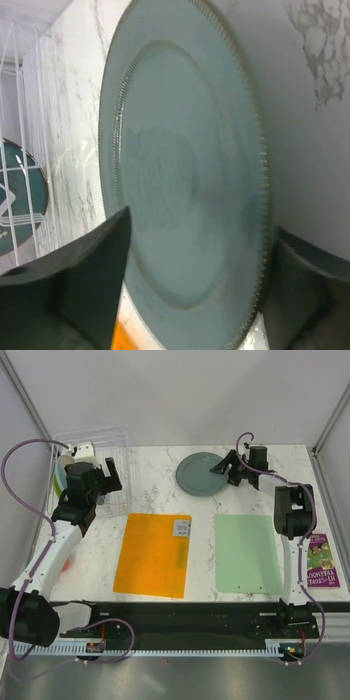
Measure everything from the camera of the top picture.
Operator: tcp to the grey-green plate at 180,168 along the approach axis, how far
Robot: Approx. 0.049 m
